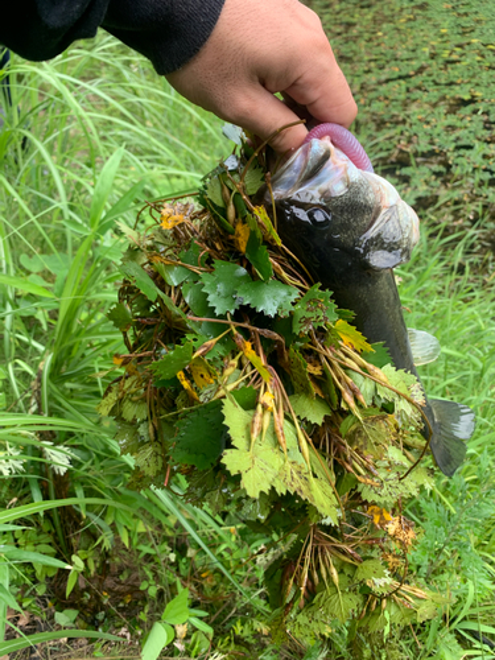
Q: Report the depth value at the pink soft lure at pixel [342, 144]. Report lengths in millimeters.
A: 539 millimeters
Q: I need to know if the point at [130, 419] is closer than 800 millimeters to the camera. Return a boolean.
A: true
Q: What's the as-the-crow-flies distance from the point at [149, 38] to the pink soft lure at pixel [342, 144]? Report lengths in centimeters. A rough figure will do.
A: 15 centimeters
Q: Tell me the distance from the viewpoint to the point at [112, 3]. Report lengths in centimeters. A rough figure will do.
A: 49 centimeters
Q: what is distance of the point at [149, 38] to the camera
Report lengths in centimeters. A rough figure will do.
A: 51 centimeters
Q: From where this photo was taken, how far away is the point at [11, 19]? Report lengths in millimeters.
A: 487 millimeters
